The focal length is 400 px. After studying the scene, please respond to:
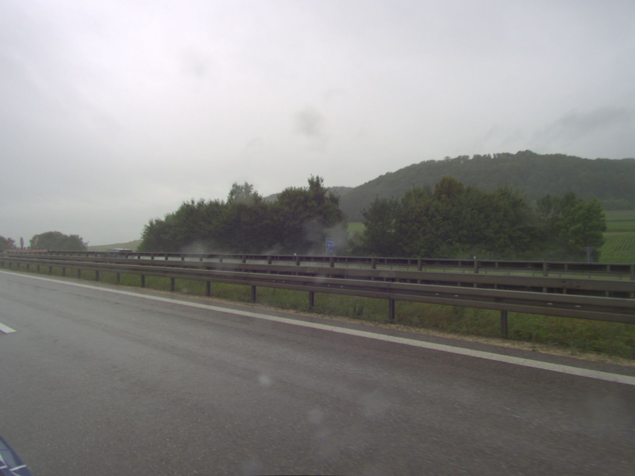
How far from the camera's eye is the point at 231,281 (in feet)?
33.5

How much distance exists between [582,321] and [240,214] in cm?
5748

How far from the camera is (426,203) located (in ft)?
176

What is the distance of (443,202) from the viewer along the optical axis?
178 ft

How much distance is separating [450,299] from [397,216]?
156ft

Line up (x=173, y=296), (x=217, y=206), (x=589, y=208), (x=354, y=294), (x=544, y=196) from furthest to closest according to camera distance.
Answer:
(x=217, y=206) > (x=544, y=196) > (x=589, y=208) > (x=173, y=296) > (x=354, y=294)

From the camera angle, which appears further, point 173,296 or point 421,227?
point 421,227

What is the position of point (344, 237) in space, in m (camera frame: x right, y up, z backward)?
(3.93, 0.16, -58.94)

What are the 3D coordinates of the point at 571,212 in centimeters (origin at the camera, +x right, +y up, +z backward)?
(3192, 317, -5136)

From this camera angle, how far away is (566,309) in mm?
5631

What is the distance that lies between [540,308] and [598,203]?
54327mm

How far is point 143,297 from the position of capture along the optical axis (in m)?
11.0

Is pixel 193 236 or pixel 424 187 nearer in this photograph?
pixel 424 187

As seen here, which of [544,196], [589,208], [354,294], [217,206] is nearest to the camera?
[354,294]

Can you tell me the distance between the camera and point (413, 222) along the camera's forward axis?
53701 millimetres

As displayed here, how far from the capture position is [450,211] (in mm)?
52010

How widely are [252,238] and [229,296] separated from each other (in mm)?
50769

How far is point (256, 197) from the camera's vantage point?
220 feet

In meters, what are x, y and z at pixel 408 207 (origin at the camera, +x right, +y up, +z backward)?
(12.26, 4.03, -54.45)

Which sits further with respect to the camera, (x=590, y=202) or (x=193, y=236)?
(x=193, y=236)

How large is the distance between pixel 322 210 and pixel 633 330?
1988 inches

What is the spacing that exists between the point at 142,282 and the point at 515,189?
53.0 metres

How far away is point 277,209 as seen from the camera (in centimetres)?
5702
